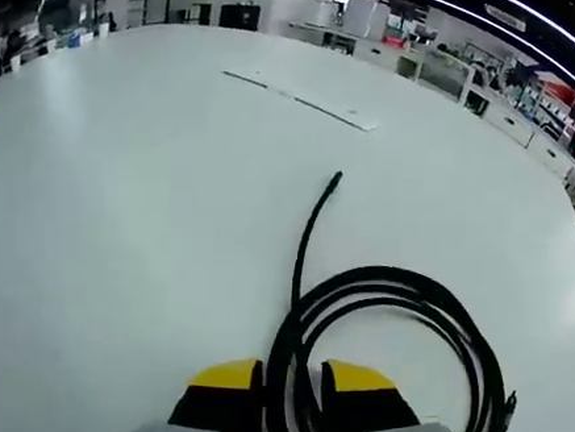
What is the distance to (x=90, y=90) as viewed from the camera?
1.237ft

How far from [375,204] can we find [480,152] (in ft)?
1.18

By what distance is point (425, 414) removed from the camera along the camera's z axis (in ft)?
0.35

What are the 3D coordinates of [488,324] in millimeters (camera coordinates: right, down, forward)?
(149, 77, 152)

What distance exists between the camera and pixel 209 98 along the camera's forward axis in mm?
353

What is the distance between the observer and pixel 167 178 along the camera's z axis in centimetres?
21.3

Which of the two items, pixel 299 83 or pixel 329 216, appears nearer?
pixel 329 216

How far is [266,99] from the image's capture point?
0.37 metres

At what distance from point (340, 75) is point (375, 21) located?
1.89 meters

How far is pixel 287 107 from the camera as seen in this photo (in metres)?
0.36

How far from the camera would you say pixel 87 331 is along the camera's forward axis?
112 mm

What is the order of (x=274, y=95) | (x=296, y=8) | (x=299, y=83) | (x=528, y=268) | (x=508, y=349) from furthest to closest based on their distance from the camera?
(x=296, y=8), (x=299, y=83), (x=274, y=95), (x=528, y=268), (x=508, y=349)

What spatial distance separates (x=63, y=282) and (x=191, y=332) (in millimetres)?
94

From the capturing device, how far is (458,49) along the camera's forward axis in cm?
426.4

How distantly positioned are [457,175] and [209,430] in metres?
0.37

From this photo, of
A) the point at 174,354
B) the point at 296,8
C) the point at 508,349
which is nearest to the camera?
the point at 174,354

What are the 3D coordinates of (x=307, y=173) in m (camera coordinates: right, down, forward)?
(0.018, -0.039, 0.246)

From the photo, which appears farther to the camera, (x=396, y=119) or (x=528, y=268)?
(x=396, y=119)

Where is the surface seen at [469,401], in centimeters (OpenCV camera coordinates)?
(10.9, 10.8, 11.0)

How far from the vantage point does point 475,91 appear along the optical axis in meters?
1.49

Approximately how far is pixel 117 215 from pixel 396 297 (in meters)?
0.20

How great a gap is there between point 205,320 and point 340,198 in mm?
145
